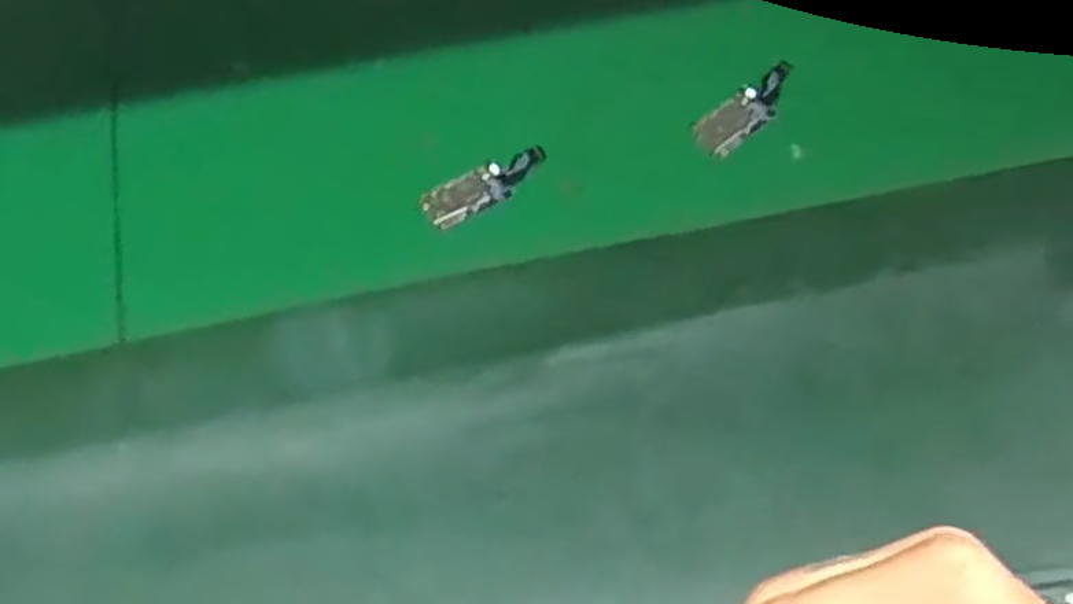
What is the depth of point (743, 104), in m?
0.461
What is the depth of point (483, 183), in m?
0.445
